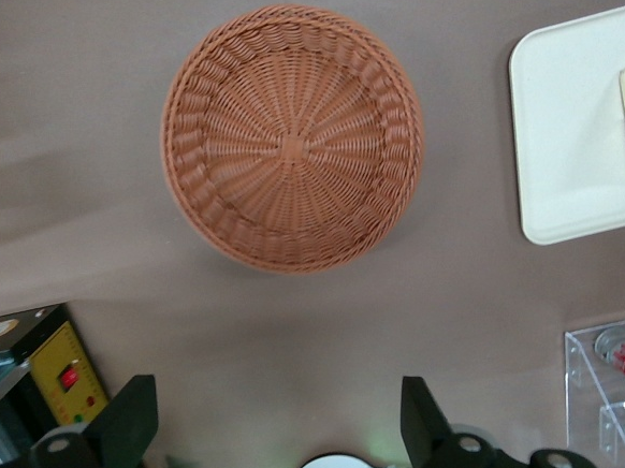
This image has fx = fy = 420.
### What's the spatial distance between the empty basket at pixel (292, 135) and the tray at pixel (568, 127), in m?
0.340 m.

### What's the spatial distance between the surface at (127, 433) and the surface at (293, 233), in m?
0.416 m.

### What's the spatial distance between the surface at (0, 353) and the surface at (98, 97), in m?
0.311 m.

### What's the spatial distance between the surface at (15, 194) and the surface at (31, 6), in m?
0.220 m.

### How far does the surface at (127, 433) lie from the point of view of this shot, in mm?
123 mm.

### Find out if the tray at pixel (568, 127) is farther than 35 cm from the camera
Yes.

